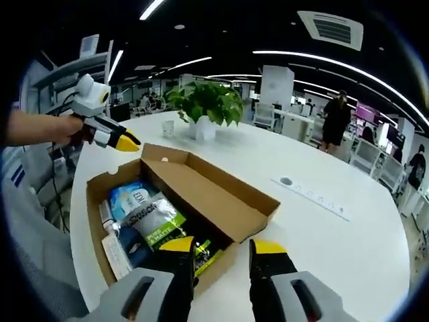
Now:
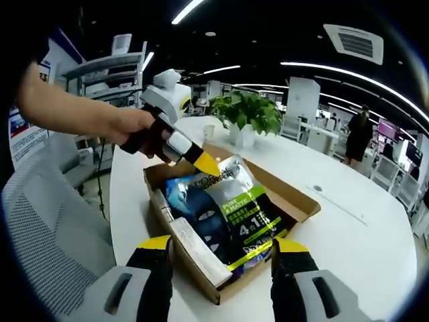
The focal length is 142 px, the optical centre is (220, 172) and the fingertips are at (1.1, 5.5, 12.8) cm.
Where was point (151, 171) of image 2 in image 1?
[94, 182]
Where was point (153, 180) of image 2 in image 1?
[99, 191]
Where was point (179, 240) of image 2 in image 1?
[108, 258]
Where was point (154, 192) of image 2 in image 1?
[99, 205]
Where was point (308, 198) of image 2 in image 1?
[268, 197]
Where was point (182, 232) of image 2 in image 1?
[111, 250]
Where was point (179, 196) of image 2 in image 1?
[121, 206]
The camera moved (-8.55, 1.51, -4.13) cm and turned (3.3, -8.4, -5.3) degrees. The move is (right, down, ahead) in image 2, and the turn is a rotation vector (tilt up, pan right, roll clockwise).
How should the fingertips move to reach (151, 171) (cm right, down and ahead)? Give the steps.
Same point in image 1: (94, 182)
Lens distortion: too large to triangulate
Estimated depth ≈ 30.3 cm
Right of the camera ≈ -16.0 cm
Down from the camera ≈ -0.1 cm
Offset = (right, down, depth) - fingertips = (-16.0, -0.1, 30.3) - (1.1, 5.5, 12.8) = (-17.1, -5.6, 17.5) cm
Between the fingers? no
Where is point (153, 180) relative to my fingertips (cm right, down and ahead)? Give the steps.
Same point in image 1: (99, 191)
Lens distortion: too large to triangulate
Estimated depth ≈ 31.5 cm
Right of the camera ≈ -16.1 cm
Down from the camera ≈ 2.1 cm
Offset = (right, down, depth) - fingertips = (-16.1, 2.1, 31.5) - (1.1, 5.5, 12.8) = (-17.2, -3.4, 18.7) cm
Between the fingers? no
